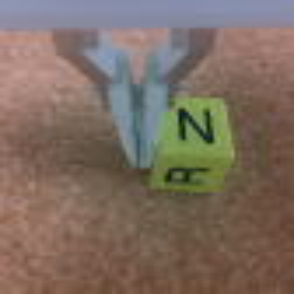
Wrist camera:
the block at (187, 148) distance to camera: 176 millimetres
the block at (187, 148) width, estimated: 36 millimetres
